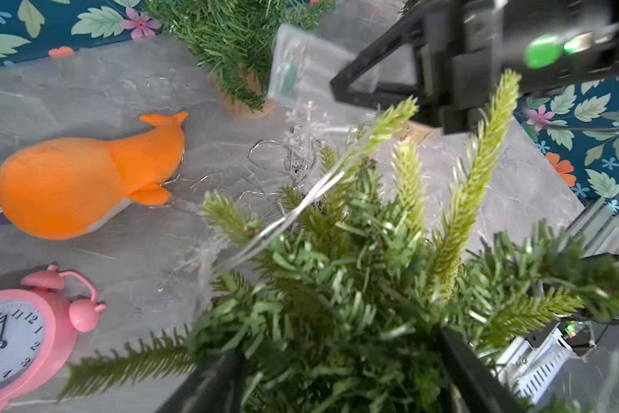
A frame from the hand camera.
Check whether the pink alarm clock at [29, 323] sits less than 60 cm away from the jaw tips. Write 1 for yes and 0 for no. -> 1
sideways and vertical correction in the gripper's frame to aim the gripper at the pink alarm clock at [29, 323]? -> 34.8 cm to the left; 16.8 cm down
